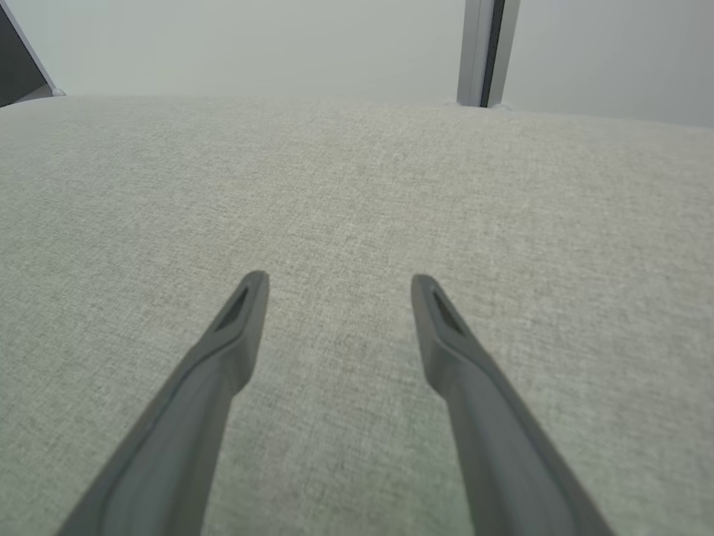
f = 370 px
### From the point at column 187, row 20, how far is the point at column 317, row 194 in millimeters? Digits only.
626

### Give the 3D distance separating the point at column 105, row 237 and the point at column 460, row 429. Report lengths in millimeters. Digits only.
194

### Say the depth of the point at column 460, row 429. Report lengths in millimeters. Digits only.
74

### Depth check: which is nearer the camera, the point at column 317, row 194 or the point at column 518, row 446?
point at column 518, row 446

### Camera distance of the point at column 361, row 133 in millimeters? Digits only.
245

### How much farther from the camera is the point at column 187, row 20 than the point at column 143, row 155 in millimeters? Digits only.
351

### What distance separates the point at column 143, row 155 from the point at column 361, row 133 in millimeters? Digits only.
155

